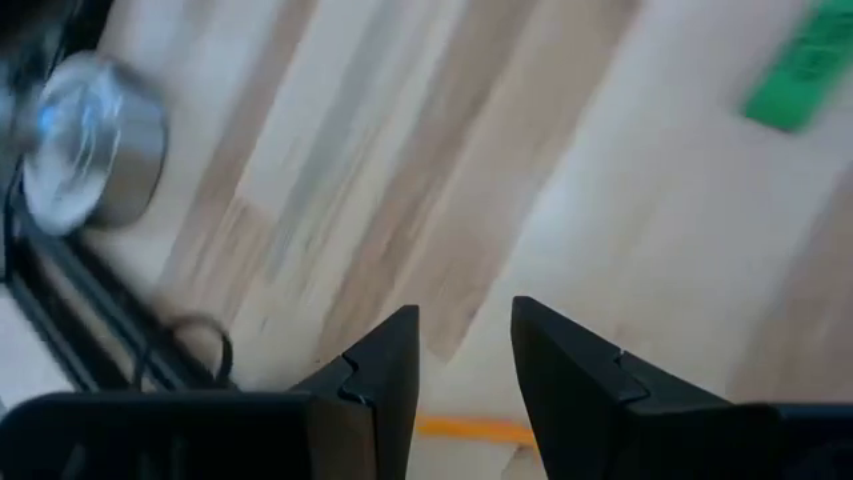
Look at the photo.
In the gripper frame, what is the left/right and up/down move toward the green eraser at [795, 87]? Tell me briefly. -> Move the gripper 0.11 m right and 0.06 m up.
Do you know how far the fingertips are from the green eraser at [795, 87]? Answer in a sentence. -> From the end effector fingertips to the green eraser at [795, 87] it is 0.14 m.
